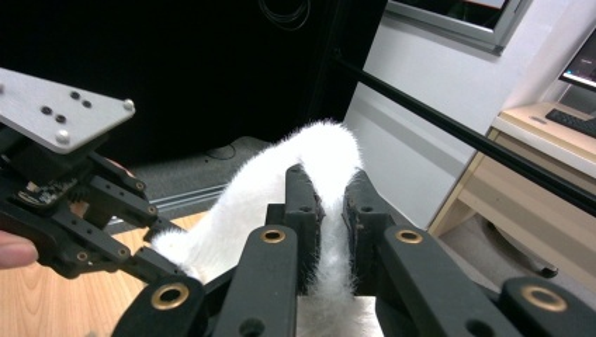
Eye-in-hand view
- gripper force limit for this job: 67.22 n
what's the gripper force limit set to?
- the gripper force limit is 67.22 n.
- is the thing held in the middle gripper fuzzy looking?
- yes, it has a soft, furry surface.
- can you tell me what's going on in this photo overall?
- a black gripper in the foreground is pinching a fluffy white item, and another robotic gripper with a light grey plate on it is reaching in from the left. there's a wood-look surface underneath, and a dark panel, a pale wall and a desk in the background.
- please estimate depth for the spot at pixel (474,32)
Tell me briefly.
- Close to 111 centimeters.
- Quick one: depth of the point at pixel (331,211)? Tell me briefly.
- Somewhere near 9 centimeters.
- How far is the spot at pixel (437,106) from where the picture was taken? Tell me briefly.
- The camera is 130 centimeters from the spot at pixel (437,106).
- How much farther away does the spot at pixel (283,98) sit than the spot at pixel (72,45)? Tell me briefly.
- Just about 68 centimeters.
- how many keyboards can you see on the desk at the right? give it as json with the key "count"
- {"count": 1}
